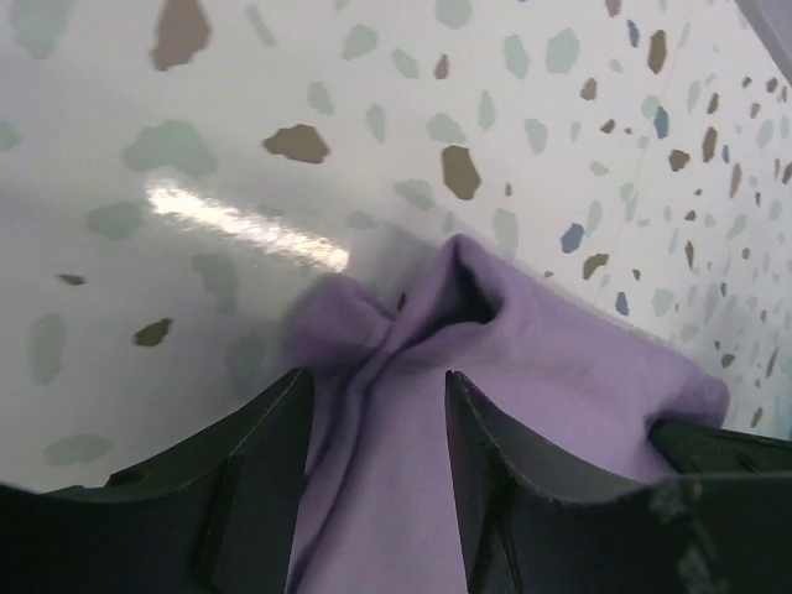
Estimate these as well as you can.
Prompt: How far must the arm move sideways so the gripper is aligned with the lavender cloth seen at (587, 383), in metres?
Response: right: 0.092 m

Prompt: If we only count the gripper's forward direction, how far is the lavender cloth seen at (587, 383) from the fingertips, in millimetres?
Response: 37 mm

